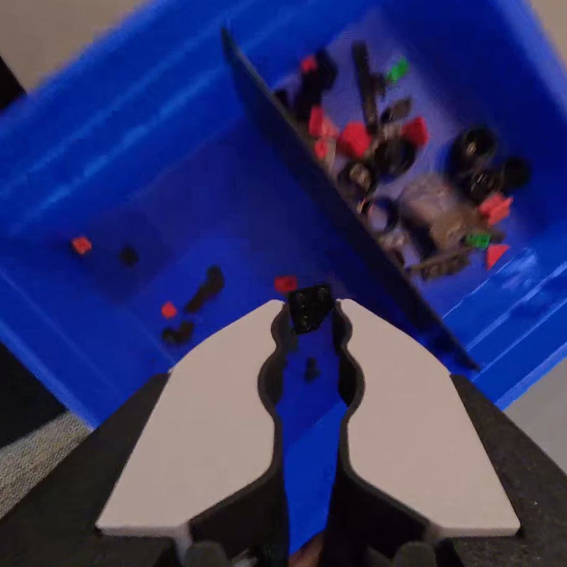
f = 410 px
Query: Tell me how far it is between the blue bin at (146,141) and the black brick at (308,309).
Result: They're about 13.5 cm apart.
Query: In this picture, how far from the camera is the black brick at (308,309)?
Result: About 14.3 cm from the camera.
Query: distance point (556,224) and point (135,285)
Result: 27.7 cm or so.
Query: Tell me by how much point (541,171) is farther from the camera than the blue bin at (146,141).
Result: It's 3.7 cm farther away.
Query: For this image, determine the depth of point (556,224).
Result: Point (556,224) sits about 26.8 cm away.
Query: Where along the depth axis is point (135,285), counting from the camera?
Result: Approximately 25.8 cm.
